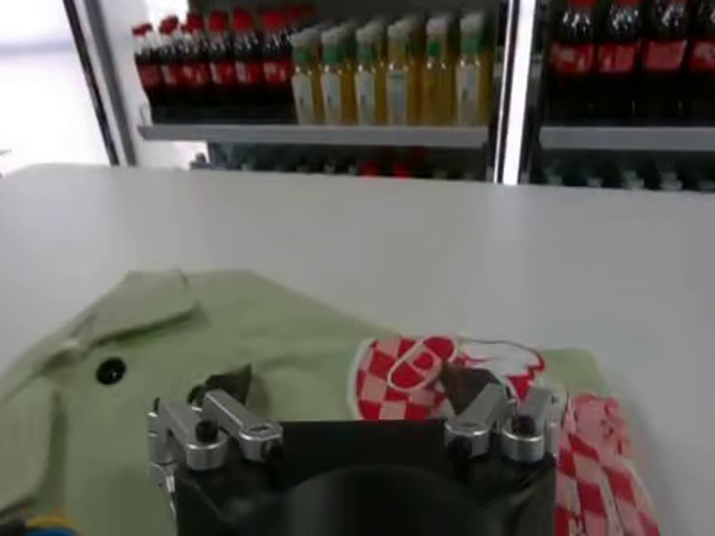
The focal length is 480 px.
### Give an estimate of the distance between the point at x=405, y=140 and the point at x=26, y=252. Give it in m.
about 0.761 metres

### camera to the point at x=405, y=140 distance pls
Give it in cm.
about 101.4 centimetres

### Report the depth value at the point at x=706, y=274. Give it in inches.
about 13.0 inches

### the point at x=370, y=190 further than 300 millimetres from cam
yes

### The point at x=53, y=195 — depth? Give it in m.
about 0.562 metres

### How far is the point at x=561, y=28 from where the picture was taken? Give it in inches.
about 34.5 inches

